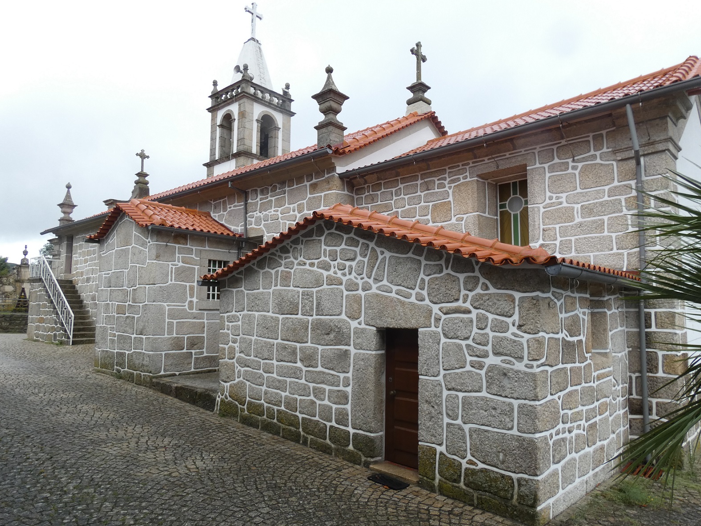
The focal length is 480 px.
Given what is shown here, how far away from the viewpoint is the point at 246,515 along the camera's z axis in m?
3.97

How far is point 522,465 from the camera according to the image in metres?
3.87

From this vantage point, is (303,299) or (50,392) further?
(50,392)

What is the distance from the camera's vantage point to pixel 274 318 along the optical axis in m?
6.30

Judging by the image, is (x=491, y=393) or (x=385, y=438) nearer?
(x=491, y=393)

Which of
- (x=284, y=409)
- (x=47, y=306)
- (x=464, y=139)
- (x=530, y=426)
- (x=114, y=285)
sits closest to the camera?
(x=530, y=426)

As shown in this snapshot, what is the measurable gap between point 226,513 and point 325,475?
1.17 metres

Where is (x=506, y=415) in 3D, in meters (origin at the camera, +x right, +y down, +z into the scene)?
(1.33, 1.30, 3.99)

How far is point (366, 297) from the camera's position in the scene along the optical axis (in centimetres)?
524

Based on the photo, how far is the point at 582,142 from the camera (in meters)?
6.26

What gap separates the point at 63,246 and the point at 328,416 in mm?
17709

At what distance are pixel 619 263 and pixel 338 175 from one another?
5191mm

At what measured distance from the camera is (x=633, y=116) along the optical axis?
5.76 metres

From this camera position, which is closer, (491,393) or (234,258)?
(491,393)

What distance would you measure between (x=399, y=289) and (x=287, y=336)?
190cm

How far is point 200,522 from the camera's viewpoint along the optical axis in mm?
3837

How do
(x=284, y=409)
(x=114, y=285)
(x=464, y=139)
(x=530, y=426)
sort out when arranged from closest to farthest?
(x=530, y=426)
(x=284, y=409)
(x=464, y=139)
(x=114, y=285)

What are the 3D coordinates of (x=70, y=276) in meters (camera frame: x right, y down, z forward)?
(-10.53, 0.51, 18.37)

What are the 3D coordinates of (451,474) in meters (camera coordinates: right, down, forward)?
(0.93, 1.95, 4.32)

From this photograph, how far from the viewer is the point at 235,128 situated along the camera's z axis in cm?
1838

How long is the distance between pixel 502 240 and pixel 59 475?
6.52 metres

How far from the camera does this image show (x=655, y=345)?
17.7ft

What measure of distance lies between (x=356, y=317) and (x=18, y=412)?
17.7 ft
